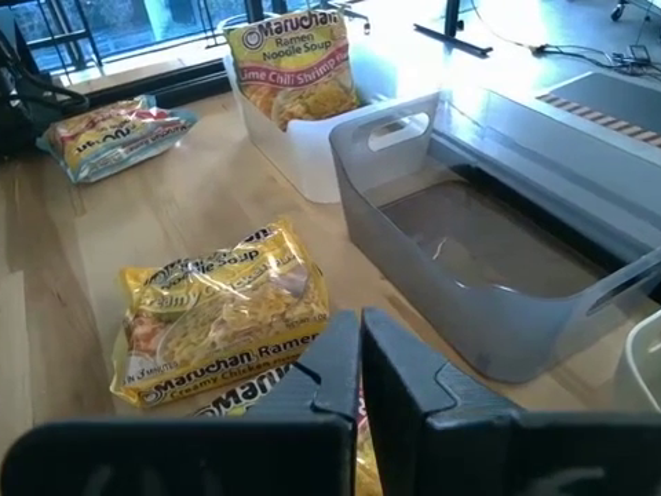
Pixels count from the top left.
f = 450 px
Assuming the axes x forward, y left, z up, what is the location of the yellow chicken packet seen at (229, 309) in centimetres relative to the camera?
(25.8, 5.1, -3.3)
